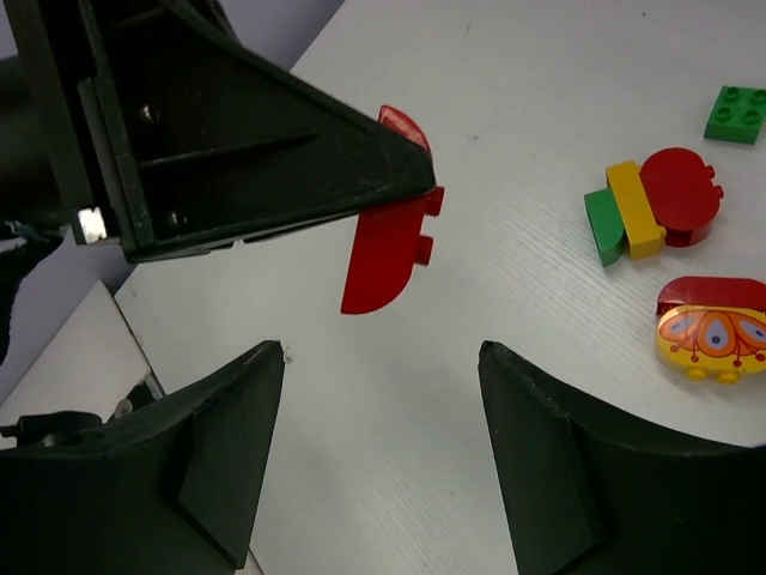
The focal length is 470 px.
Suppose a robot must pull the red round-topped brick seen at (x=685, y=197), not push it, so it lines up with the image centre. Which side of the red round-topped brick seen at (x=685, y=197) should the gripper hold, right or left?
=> Left
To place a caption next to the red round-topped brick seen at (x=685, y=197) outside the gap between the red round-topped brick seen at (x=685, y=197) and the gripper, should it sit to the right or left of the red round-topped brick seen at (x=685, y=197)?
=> Right
